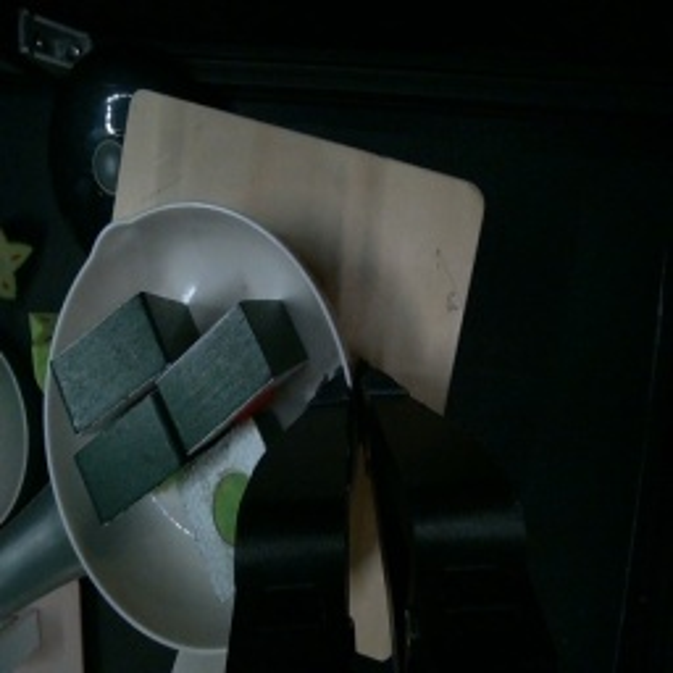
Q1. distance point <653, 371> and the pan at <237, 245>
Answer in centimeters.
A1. 25.5 cm

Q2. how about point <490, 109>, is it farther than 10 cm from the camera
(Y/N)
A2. Y

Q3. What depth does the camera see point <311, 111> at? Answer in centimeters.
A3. The depth is 27.8 cm.

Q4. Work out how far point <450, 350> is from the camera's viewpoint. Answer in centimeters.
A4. Roughly 16.3 cm.

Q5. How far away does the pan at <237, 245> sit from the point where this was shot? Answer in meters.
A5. Somewhere near 0.157 m.

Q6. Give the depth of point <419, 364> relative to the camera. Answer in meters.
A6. It's about 0.165 m away.

